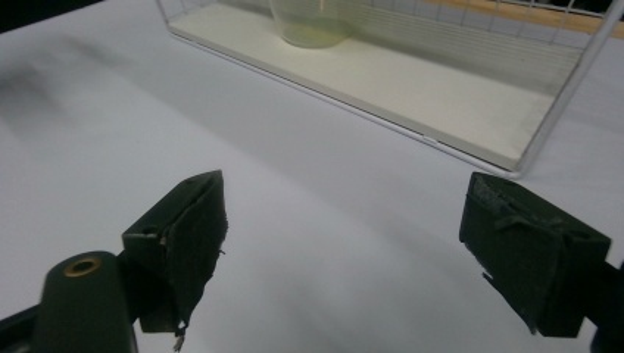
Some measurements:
Pixel column 523, row 74 closer than 20 in to the lens? Yep
Estimate the distance that separates pixel column 523, row 74 and the tub at column 312, row 22. About 6.9 in
How far away does the tub at column 312, row 22 sit from the point where this was shot? About 11.1 in
depth from camera for pixel column 258, row 230 About 7.5 in
Estimate the distance between the camera and pixel column 536, row 106. About 8.7 in
Depth estimate for pixel column 290, row 280, please. About 6.6 in
If I drew a straight line from pixel column 536, row 106 to pixel column 439, row 125, how long would it be? About 2.8 in
